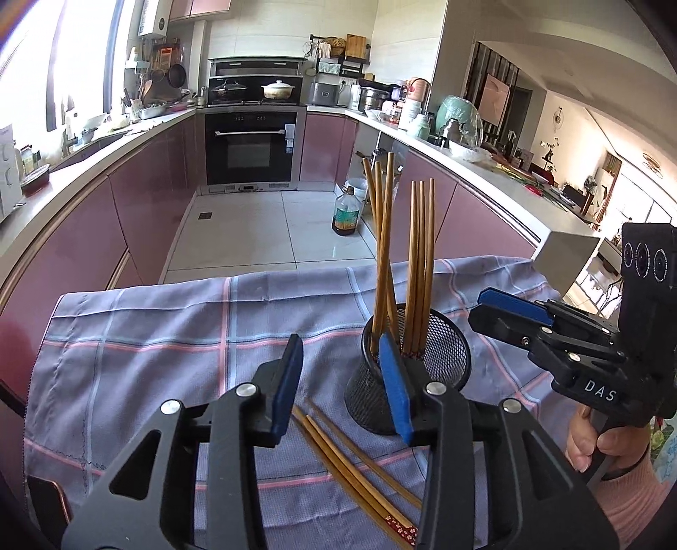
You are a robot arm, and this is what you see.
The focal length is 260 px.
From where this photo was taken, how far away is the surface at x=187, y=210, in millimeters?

1704 millimeters

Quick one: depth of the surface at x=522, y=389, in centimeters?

25.7 centimeters

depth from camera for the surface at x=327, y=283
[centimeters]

35.2 centimeters

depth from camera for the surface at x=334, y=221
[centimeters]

178.6 centimeters

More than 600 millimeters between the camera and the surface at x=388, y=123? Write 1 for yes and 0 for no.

1

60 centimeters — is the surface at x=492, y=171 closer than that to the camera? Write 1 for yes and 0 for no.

0

